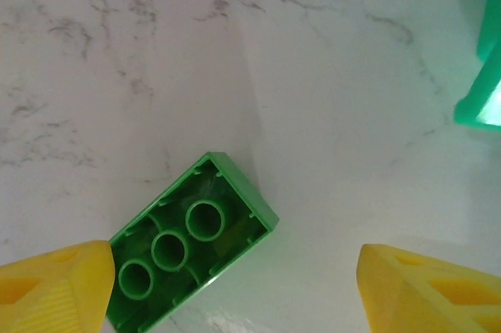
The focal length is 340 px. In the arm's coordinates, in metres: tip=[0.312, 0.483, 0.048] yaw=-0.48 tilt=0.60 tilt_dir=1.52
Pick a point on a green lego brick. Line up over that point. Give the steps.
Green lego brick: at (210, 217)
Spot straight below the gripper: (243, 253)
Gap right in the picture: about -0.013 m
Gap up in the picture: about 0.010 m
Picture right, in the arm's axes = (cos(yaw), sin(yaw)) = (cos(-0.48), sin(-0.48)) = (0.887, -0.462)
Picture up, in the arm's axes = (-sin(yaw), cos(yaw)) = (0.462, 0.887)
Move = gap right * picture right + gap up * picture up = -0.013 * (0.887, -0.462) + 0.010 * (0.462, 0.887) = (-0.007, 0.015) m
New position = tip + move = (0.312, 0.483) + (-0.007, 0.015) = (0.305, 0.498) m
Distance to move = sqrt((-0.007)^2 + 0.015^2) = 0.017 m
Lined up before the move (within 0.02 m)? 0.017 < 0.02, so yes
